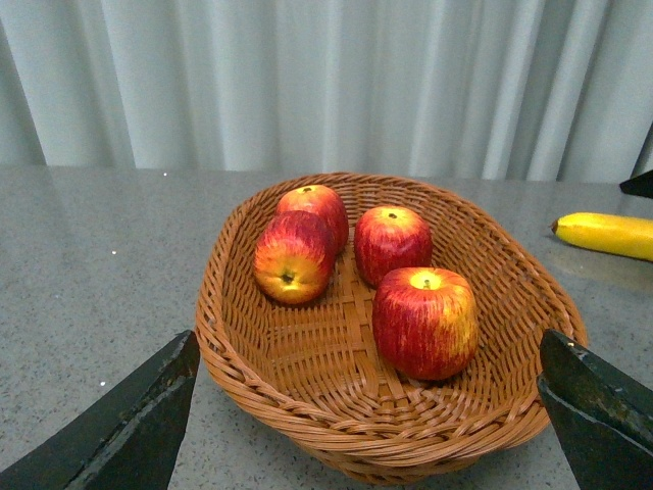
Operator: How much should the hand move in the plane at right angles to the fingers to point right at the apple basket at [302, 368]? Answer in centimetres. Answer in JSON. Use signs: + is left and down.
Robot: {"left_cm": 2.5, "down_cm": 13.8}
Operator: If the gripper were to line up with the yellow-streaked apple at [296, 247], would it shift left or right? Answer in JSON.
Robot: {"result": "left"}
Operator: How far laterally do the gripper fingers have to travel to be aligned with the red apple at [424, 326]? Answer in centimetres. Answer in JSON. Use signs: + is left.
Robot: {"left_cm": -4.9}
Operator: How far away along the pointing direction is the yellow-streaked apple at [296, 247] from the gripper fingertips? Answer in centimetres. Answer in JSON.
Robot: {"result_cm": 18.9}
